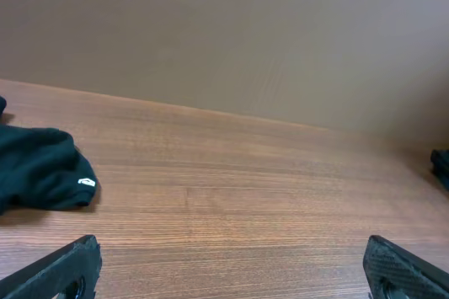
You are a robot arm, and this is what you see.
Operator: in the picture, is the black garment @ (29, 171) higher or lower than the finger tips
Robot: higher
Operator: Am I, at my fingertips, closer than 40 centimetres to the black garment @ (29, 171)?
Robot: yes
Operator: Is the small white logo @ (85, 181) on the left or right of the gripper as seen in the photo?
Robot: left
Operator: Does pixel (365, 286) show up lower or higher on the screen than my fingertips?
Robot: lower
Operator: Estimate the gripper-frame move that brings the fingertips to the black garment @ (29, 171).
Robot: 21.2 centimetres left; 6.8 centimetres down; 17.0 centimetres forward
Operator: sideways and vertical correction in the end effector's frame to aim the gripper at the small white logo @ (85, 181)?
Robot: 17.2 centimetres left; 9.6 centimetres down
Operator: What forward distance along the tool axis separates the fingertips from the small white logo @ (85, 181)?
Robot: approximately 19.6 centimetres
